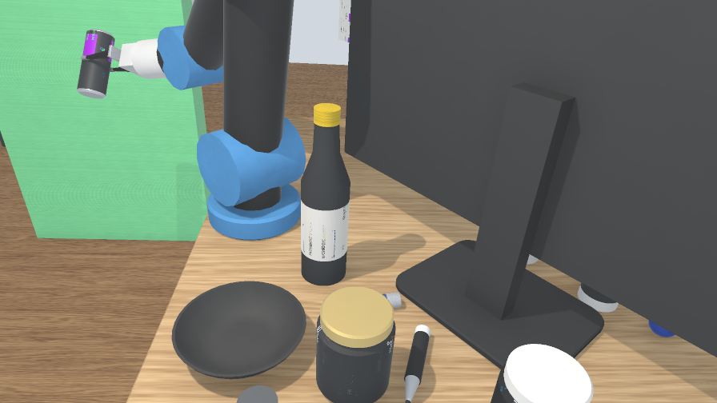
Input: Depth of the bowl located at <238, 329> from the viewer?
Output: around 54.2 cm
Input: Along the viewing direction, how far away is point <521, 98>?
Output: around 46.2 cm
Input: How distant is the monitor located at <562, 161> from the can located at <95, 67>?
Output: around 92.3 cm
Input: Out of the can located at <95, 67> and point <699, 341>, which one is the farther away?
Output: the can located at <95, 67>
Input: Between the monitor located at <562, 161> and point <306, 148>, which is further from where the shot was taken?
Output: point <306, 148>
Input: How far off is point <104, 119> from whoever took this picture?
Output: around 180.5 cm
